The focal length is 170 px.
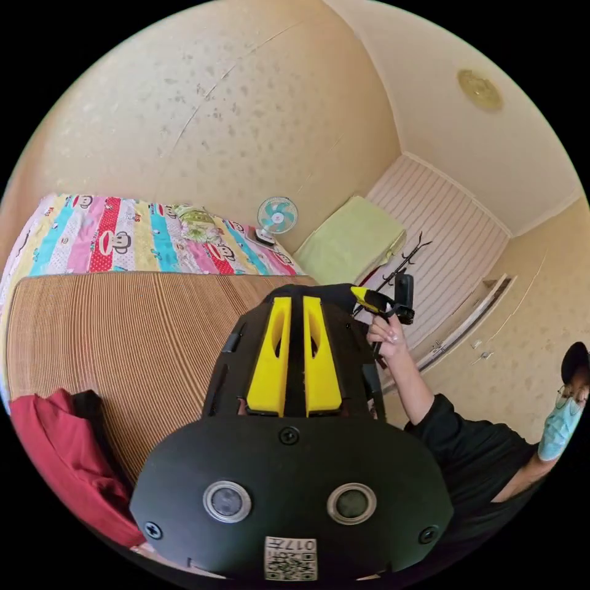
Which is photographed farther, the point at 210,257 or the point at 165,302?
the point at 210,257

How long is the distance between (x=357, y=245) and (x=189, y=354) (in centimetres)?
197.6

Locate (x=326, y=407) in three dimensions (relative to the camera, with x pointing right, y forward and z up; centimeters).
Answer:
(1.1, 6.1, -4.2)

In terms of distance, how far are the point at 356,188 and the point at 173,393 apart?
2529 millimetres

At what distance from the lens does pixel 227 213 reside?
129.2 centimetres

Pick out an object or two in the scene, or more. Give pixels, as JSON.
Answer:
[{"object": "black pants", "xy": [319, 294]}, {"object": "patterned cartoon sheet", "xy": [122, 233]}, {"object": "striped bamboo mat", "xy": [122, 331]}]

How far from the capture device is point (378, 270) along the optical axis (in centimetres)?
212.2

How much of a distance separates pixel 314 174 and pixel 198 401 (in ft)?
6.22

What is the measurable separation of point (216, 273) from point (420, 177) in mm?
2758

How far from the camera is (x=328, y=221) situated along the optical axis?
2.06 m

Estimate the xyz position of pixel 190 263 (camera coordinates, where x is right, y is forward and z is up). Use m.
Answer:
(-0.503, 0.711, 0.174)

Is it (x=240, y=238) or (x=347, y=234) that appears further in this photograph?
(x=347, y=234)

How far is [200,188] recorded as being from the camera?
0.98 m

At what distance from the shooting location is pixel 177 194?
0.90 meters

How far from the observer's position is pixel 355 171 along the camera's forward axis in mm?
1648

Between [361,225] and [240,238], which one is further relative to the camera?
[361,225]

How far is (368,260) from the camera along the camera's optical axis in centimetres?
188.1

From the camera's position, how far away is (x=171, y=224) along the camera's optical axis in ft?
2.66
